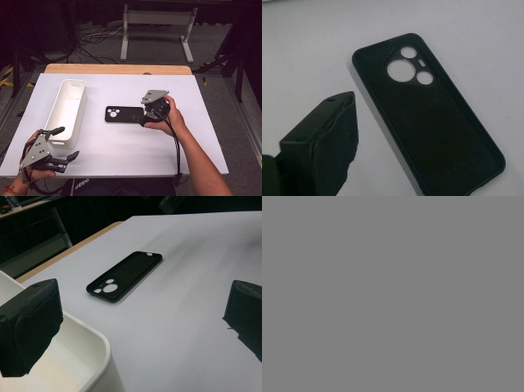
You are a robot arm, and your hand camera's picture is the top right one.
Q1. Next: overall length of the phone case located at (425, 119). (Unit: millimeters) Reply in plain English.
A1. From one end to the other, the phone case located at (425, 119) is roughly 170 mm.

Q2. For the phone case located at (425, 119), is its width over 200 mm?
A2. No

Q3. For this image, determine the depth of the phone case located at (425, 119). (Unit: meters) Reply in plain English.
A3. The distance between the lens and the phone case located at (425, 119) is 0.229 m.

